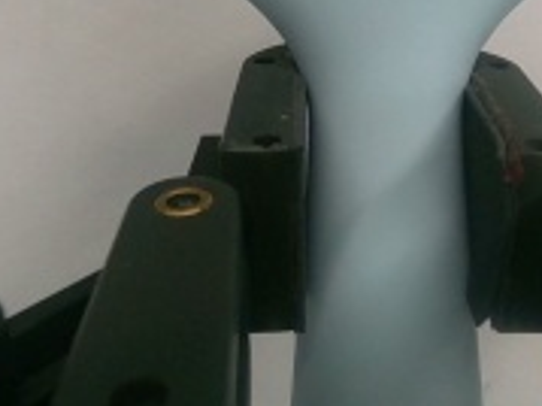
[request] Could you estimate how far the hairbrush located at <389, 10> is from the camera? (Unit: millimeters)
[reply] 85 millimeters
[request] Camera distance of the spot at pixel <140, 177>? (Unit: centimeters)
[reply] 17.2 centimeters
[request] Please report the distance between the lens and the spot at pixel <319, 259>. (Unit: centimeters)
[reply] 9.3 centimeters
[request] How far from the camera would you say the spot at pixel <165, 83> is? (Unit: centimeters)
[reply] 18.0 centimeters
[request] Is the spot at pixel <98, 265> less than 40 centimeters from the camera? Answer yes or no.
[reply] yes
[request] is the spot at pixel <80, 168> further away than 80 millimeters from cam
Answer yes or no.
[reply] yes
